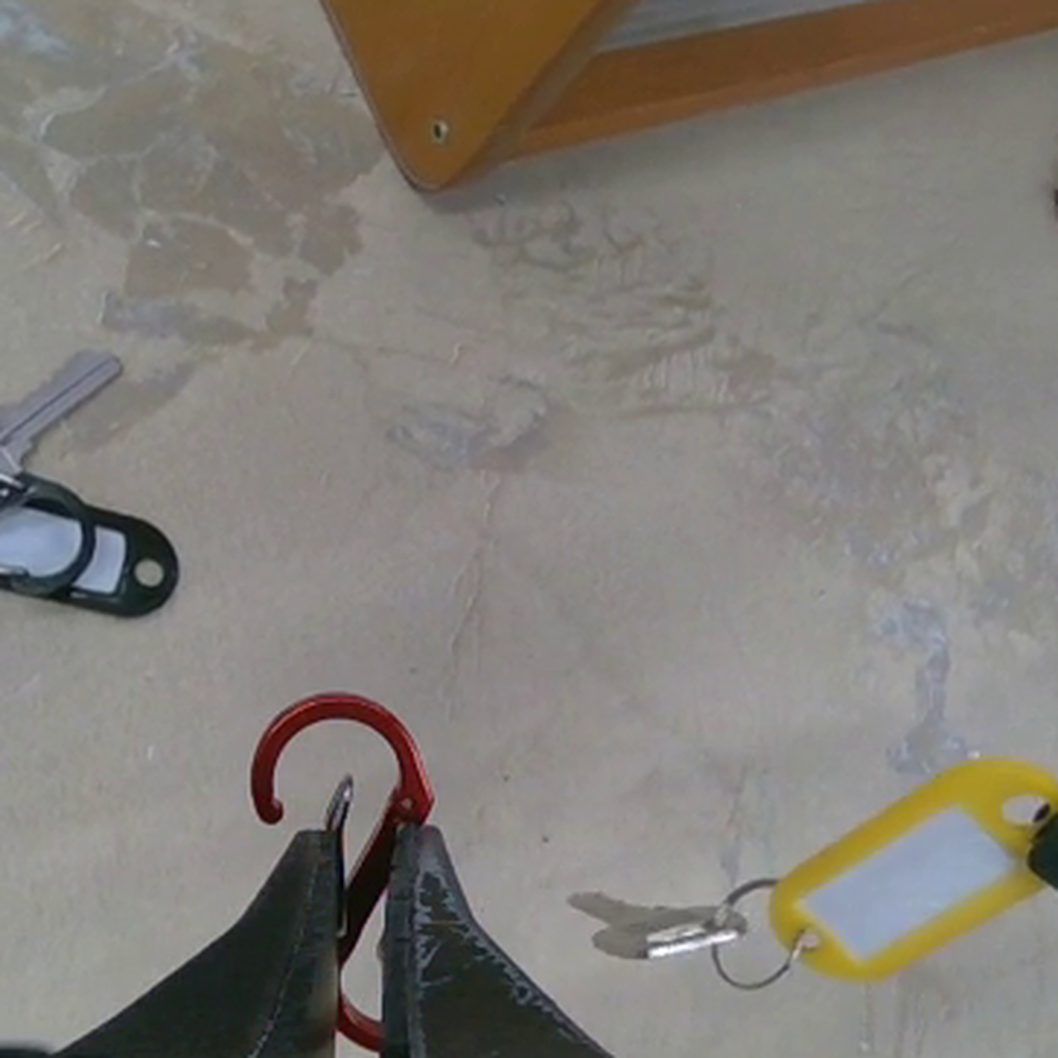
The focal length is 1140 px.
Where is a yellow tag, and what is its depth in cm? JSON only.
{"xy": [934, 867], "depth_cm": 16.0}
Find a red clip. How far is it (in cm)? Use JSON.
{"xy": [409, 802], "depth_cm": 14.6}
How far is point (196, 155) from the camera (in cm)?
26.2
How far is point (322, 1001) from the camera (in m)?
0.093
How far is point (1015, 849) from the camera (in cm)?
15.5
